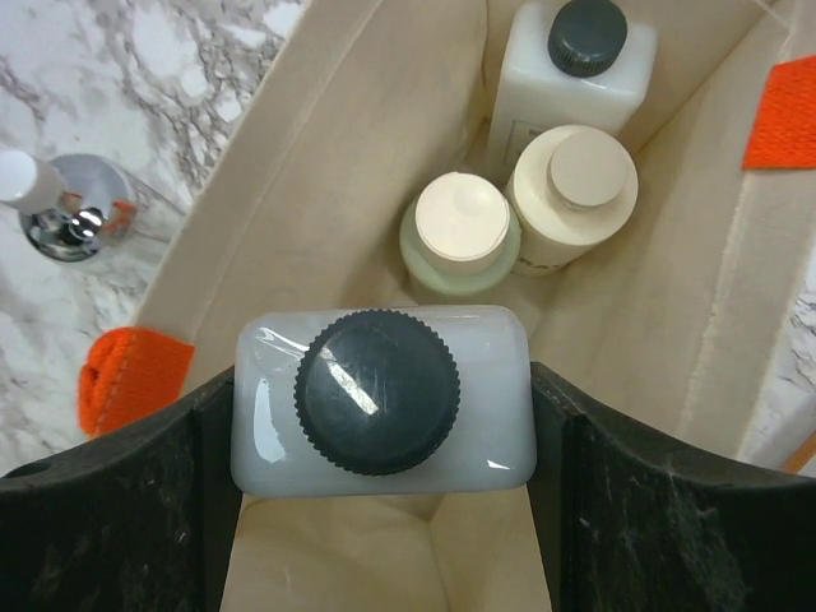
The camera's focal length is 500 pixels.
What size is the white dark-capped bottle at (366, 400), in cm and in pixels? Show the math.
Real span ≈ 7.1 cm
Endpoints: (235, 405), (530, 396)
Apparent span = √((530 - 235)² + (405 - 396)²) = 295 px
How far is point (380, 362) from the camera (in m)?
0.11
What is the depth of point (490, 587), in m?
0.25
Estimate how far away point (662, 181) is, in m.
0.27
